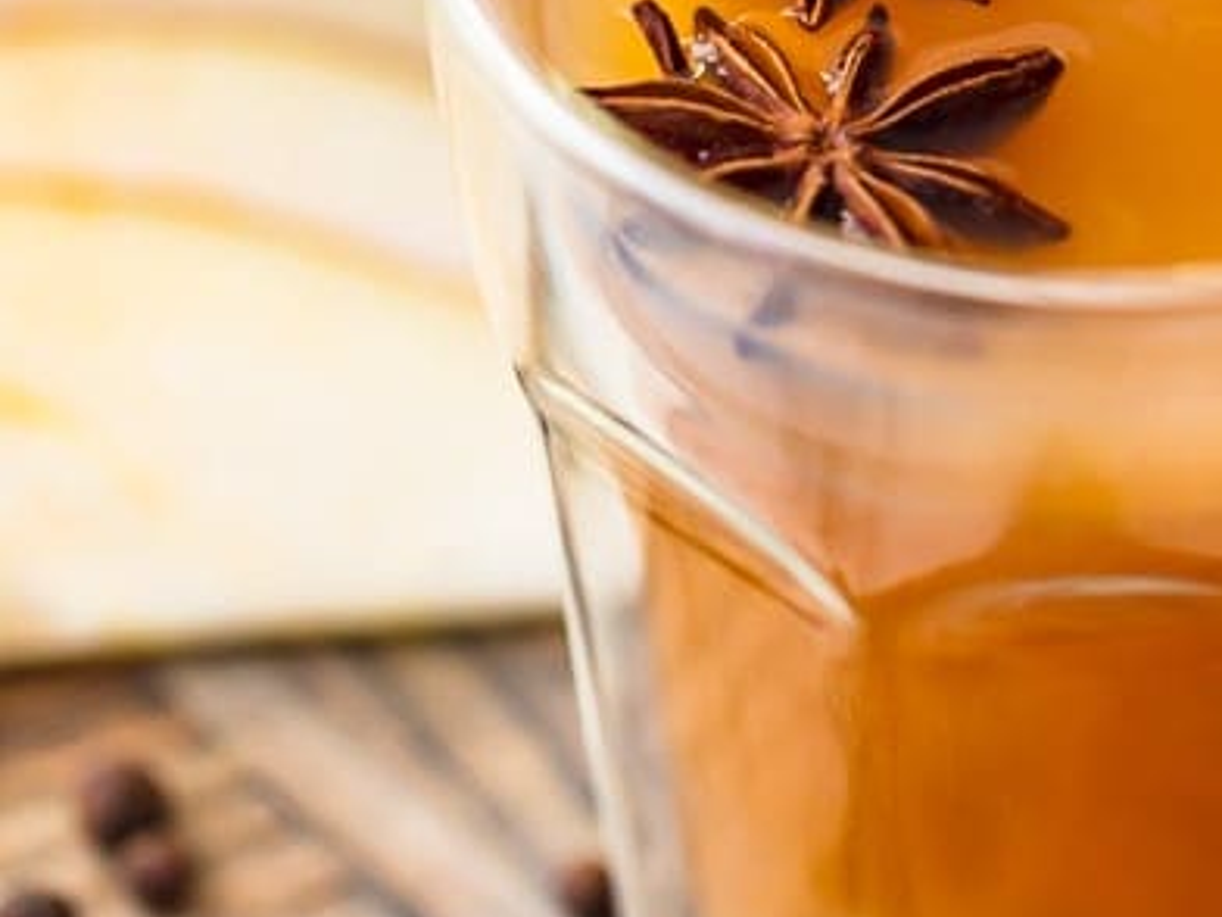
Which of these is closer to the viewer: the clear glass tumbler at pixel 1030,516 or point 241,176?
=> The clear glass tumbler at pixel 1030,516.
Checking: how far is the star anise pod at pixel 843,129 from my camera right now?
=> About 42.9 cm.
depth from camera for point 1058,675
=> About 44.1 cm.
